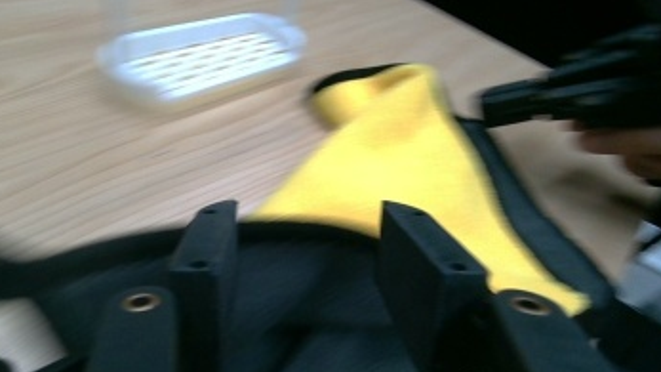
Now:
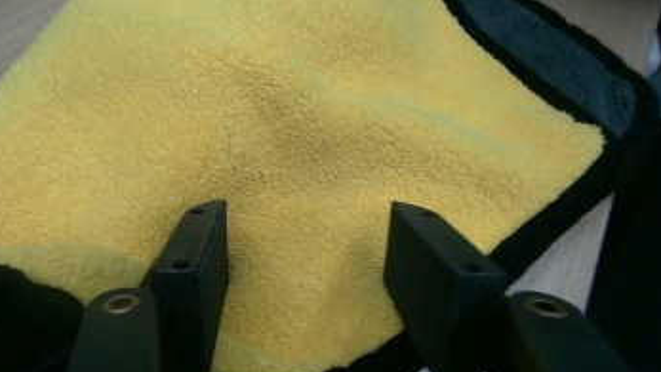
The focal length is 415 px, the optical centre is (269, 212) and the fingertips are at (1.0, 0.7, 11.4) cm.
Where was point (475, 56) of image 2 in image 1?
[508, 239]
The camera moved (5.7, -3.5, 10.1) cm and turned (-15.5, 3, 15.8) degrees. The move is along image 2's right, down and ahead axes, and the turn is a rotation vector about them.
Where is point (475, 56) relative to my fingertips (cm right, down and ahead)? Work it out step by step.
In image 1: (508, 239)
Lens distortion: small
Without the rotation = (508, 239) rotated by (15.5, -3, -15.8) degrees = (472, 63)
Shift in y = 63 - 56 = 7 px, too small to triangulate
Depth ≈ 16.6 cm
Right of the camera = (x - centre x) · depth / focal length = (475 - 269) · 16.6 / 415 = 8.2 cm
Down from the camera = (y - centre y) · depth / focal length = (56 - 212) · 16.6 / 415 = -6.2 cm
From the fingertips = (right, down, depth) - fingertips = (8.2, -6.2, 16.6) - (1.0, 0.7, 11.4) = (7.2, -6.9, 5.2) cm
Between the fingers? no
